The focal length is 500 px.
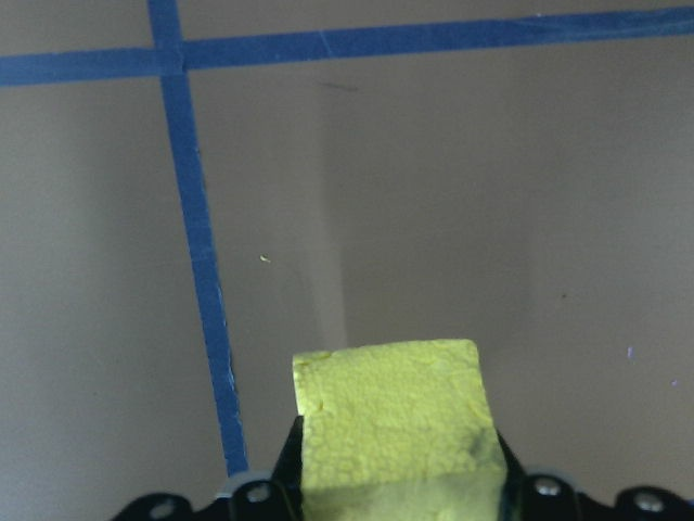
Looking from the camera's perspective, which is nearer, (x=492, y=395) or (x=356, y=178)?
(x=356, y=178)

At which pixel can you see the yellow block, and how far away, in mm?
(390, 418), 136 mm

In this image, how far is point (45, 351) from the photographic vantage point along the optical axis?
21.1 centimetres

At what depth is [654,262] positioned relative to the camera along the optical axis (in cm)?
22.2

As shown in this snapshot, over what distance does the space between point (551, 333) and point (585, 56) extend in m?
0.118

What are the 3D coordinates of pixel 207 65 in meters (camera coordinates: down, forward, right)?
(-0.070, 0.183, -0.053)

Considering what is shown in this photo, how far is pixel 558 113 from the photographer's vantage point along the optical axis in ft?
0.652

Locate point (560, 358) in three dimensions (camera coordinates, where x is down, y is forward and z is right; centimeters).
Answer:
(4.7, 23.3, 9.6)

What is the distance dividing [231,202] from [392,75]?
3.11 inches

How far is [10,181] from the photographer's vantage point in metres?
0.189

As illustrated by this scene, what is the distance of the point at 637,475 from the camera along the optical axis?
0.258 meters

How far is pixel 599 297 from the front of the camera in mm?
225

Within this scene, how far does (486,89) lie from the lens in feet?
0.636

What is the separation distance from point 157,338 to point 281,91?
11.4cm

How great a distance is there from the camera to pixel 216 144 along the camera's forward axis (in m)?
0.191

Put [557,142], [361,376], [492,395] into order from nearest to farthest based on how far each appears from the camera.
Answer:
[361,376], [557,142], [492,395]

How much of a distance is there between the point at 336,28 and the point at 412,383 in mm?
128

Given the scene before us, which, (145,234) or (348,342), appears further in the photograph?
(348,342)
